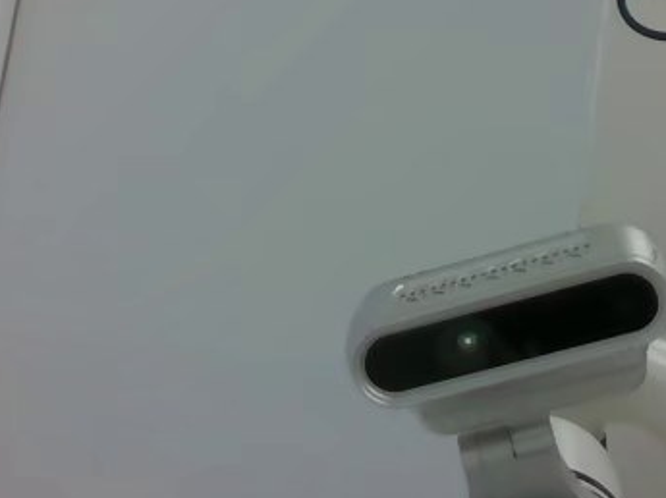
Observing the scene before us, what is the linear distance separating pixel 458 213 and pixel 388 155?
5.7 centimetres

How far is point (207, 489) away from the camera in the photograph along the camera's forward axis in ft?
2.343

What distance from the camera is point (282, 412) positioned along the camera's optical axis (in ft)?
2.360

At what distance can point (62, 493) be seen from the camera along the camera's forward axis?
0.717 meters

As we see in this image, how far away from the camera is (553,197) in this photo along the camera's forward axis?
739 millimetres

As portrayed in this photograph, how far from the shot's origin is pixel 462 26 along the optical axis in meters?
0.758

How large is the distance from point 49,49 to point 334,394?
289mm

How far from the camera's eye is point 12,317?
0.733 metres

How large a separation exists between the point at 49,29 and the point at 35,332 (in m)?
0.196

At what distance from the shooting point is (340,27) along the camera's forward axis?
0.758 m

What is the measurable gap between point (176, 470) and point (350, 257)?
166 mm

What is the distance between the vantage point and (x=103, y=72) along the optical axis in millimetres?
757

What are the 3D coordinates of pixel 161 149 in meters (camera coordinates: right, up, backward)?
(-0.109, 0.063, -0.747)

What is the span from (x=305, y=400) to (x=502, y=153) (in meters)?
0.199

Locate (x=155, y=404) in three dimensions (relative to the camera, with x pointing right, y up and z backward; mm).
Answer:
(-108, -95, -722)

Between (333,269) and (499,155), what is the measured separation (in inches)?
5.06

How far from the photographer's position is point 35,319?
0.732m

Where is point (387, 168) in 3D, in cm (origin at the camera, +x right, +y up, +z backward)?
(3.4, 5.1, -74.2)
